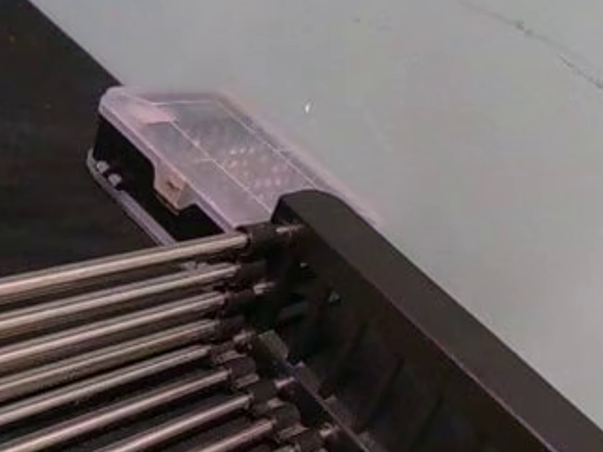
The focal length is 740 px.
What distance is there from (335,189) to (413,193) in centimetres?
5.7

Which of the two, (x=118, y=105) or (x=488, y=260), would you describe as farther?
(x=118, y=105)

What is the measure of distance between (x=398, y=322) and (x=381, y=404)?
42 millimetres

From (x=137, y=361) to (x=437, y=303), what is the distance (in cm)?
13.0

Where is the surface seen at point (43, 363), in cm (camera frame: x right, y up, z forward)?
(-9.5, -5.1, 28.2)

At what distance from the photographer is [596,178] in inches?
12.99

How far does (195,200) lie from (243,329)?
0.082 metres

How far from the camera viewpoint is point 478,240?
38.1cm

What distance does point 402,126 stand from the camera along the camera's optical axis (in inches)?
16.09

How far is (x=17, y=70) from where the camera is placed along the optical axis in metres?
0.551

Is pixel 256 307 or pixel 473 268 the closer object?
pixel 256 307

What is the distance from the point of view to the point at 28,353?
26.8cm

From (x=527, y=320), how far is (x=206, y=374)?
6.41 inches

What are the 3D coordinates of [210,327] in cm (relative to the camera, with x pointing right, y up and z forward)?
(-4.0, -4.6, 33.4)

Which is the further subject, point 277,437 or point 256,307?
point 256,307

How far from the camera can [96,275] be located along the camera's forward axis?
26.7 cm

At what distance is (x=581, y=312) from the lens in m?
0.343

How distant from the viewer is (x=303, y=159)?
46.4cm

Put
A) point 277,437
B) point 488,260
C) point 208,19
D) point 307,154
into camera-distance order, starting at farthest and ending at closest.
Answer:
1. point 208,19
2. point 307,154
3. point 488,260
4. point 277,437

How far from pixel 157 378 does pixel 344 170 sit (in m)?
0.179

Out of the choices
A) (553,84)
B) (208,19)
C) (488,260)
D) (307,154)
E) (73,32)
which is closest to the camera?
(553,84)

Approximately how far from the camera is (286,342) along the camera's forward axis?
34.6cm

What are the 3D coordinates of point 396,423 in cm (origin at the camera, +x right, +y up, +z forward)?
(4.0, -8.2, 30.0)
